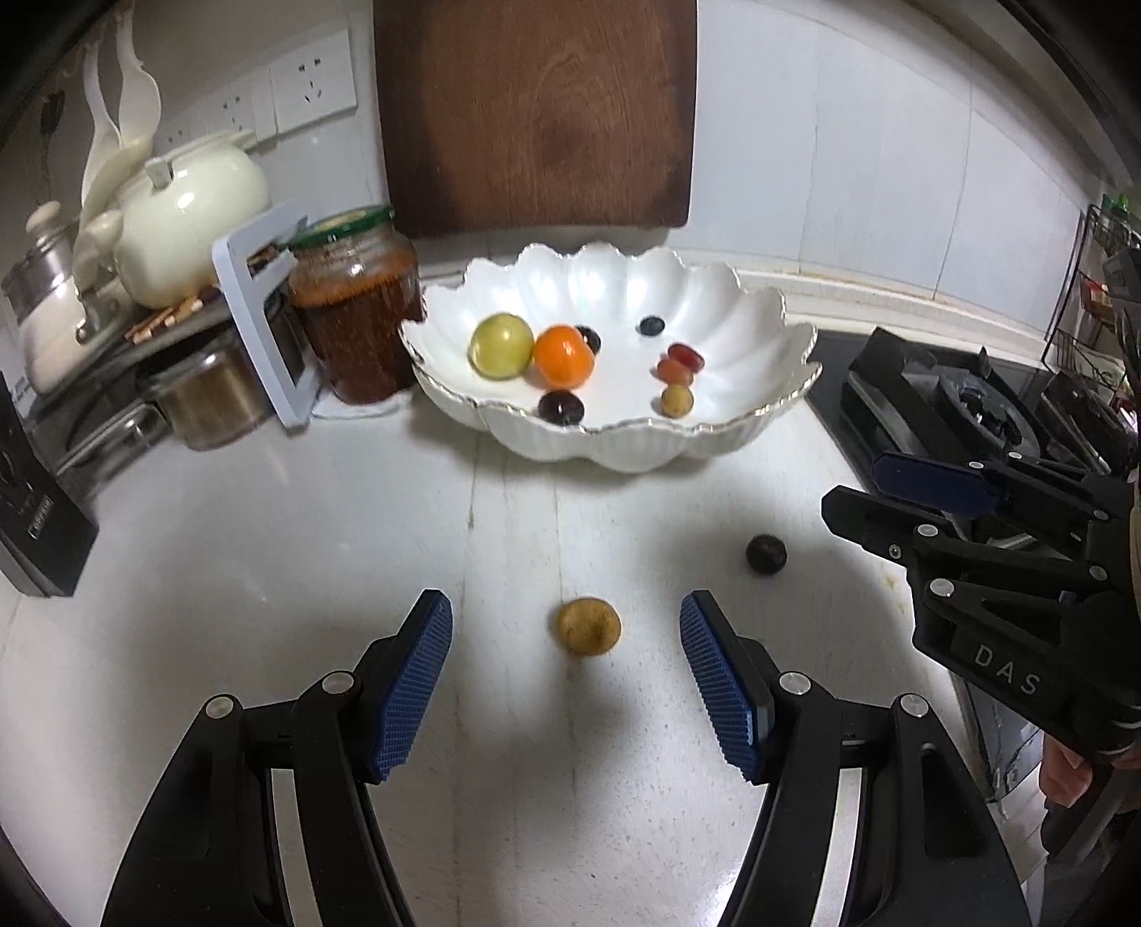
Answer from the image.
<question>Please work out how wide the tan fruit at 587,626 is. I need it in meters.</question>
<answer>0.030 meters</answer>
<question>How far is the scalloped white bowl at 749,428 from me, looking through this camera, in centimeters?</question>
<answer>Roughly 20.4 centimeters.</answer>
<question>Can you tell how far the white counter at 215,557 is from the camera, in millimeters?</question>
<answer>The depth is 226 millimeters.</answer>
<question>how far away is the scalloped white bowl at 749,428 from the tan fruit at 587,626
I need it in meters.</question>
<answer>It's about 0.123 meters.</answer>
